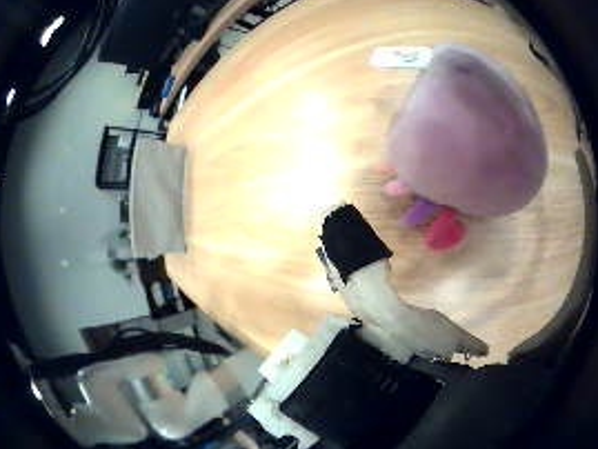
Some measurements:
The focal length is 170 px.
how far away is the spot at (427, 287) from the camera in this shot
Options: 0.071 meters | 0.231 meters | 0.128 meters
0.128 meters
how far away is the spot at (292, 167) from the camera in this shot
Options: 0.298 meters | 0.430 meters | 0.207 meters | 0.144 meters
0.207 meters
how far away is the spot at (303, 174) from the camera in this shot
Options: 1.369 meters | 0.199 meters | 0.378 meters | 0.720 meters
0.199 meters
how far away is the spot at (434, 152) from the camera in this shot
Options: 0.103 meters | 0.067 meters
0.067 meters
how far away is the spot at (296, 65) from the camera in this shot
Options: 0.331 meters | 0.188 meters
0.188 meters
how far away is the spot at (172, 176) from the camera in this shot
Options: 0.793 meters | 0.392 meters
0.392 meters
